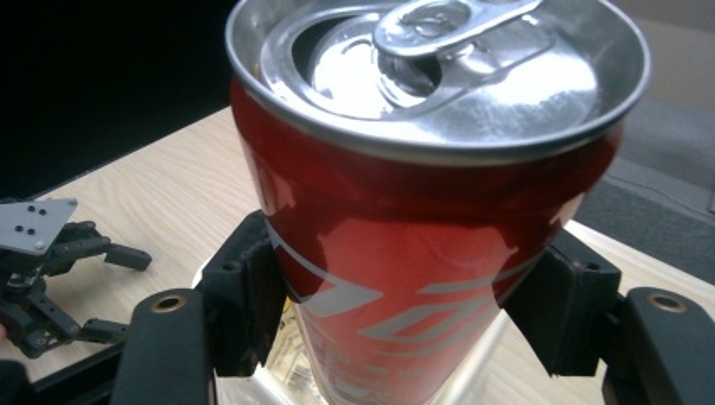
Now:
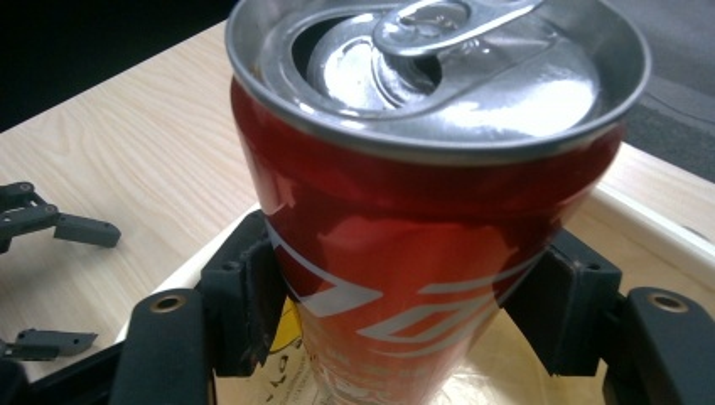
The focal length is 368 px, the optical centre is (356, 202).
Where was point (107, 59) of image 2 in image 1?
[123, 134]
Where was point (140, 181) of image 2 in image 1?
[163, 224]
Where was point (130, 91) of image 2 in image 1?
[154, 160]
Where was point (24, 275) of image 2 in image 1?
[76, 292]
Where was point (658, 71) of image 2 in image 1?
hidden
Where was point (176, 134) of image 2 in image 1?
[190, 190]
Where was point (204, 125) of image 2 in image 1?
[212, 184]
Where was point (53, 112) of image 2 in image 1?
[94, 175]
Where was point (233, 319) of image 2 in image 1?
on the gripper
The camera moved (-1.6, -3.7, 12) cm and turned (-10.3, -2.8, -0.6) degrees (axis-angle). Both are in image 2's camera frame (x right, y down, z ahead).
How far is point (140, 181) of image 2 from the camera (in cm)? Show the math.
Same point in image 1: (163, 224)
Lens distortion: small
Without the rotation = (163, 224) rotated by (10.3, 2.8, 0.6) degrees = (184, 156)
Disparity in x = 184 − 140 = 44 px
Pixels from centre = 184 − 356 = -172 px
Depth = (focal length × move right − pixels from centre × move ahead) ÷ disparity = (368 × (-1.6) − (-172) × 12) ÷ 44 = (-588.8 − (-2064)) ÷ 44 = 1475.2 ÷ 44 = 33.5 cm
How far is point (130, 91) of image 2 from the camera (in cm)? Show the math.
Same point in image 1: (154, 160)
Lens distortion: small
Without the rotation = (154, 160) rotated by (10.3, 2.8, 0.6) degrees = (171, 91)
Disparity in x = 171 − 130 = 41 px
Pixels from centre = 171 − 356 = -185 px
Depth = (focal length × move right − pixels from centre × move ahead) ÷ disparity = (368 × (-1.6) − (-185) × 12) ÷ 41 = (-588.8 − (-2220)) ÷ 41 = 1631.2 ÷ 41 = 39.8 cm
